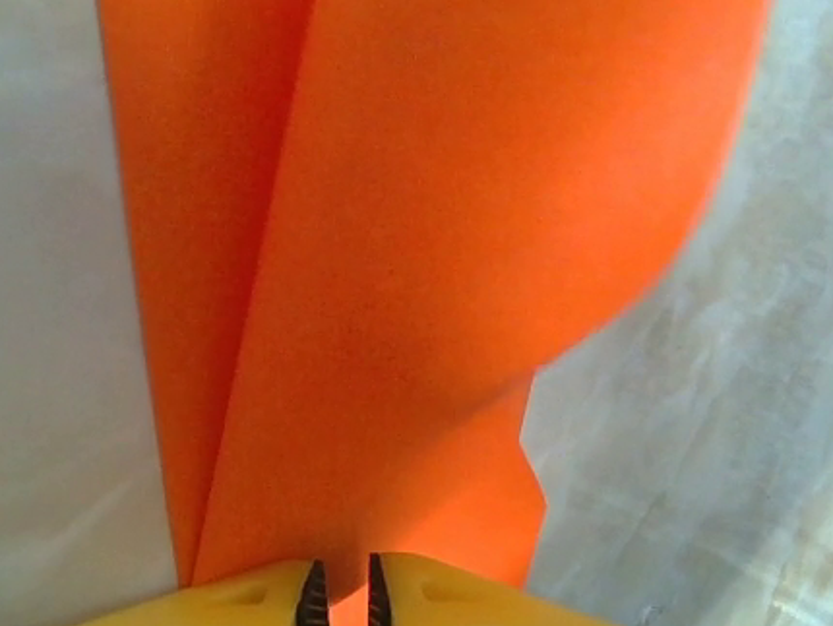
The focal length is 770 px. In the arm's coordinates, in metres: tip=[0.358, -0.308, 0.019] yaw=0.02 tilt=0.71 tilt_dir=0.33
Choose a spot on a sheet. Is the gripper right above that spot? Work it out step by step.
Sheet: at (465, 187)
Where the gripper would land: (334, 581)
Error right in the picture ≈ 0.019 m
Error up in the picture ≈ 0.048 m
Picture right, in the arm's axes = (cos(yaw), sin(yaw)) = (cos(0.02), sin(0.02)) = (1.000, 0.020)
Picture up, in the arm's axes = (-sin(yaw), cos(yaw)) = (-0.020, 1.000)
Move = error right · picture right + error up · picture up = 0.019 · (1.000, 0.020) + 0.048 · (-0.020, 1.000) = (0.018, 0.048) m
Goal = tip + move = (0.358, -0.308) + (0.018, 0.048) = (0.376, -0.260) m
Distance to move = √(0.018² + 0.048²) = 0.051 m
Lined up (within 0.02 m)? 0.051 ≥ 0.02, so no
